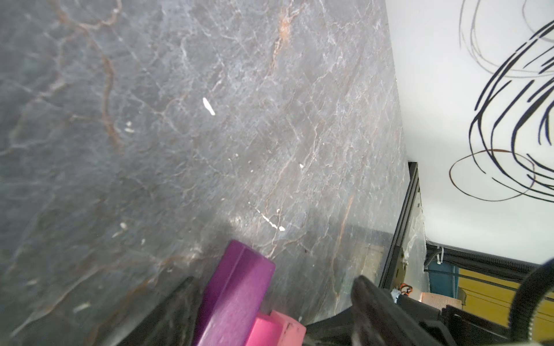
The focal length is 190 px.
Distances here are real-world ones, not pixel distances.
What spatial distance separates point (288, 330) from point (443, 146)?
18.34 inches

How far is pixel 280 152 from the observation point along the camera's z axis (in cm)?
13.9

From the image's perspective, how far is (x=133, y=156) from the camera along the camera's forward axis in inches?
3.11

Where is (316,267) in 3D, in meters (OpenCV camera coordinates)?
(0.038, 0.078, 0.175)

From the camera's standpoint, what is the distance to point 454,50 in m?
0.31

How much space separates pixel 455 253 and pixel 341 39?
24.91 inches

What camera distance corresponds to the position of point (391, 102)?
0.32 meters

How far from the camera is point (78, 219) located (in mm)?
68

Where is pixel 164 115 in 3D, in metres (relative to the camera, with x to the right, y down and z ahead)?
(-0.049, -0.025, 0.086)

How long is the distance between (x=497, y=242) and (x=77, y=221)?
73.2cm

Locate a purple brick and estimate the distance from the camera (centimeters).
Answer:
(237, 293), 9.7 centimeters

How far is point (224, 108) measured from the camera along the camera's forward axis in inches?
4.21

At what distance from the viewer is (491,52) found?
29.4 centimetres

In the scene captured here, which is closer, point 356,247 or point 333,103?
point 333,103

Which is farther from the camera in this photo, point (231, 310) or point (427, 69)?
point (427, 69)

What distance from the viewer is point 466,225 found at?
0.48 m

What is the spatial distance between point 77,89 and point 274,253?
126 millimetres

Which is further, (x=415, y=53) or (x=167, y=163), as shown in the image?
(x=415, y=53)
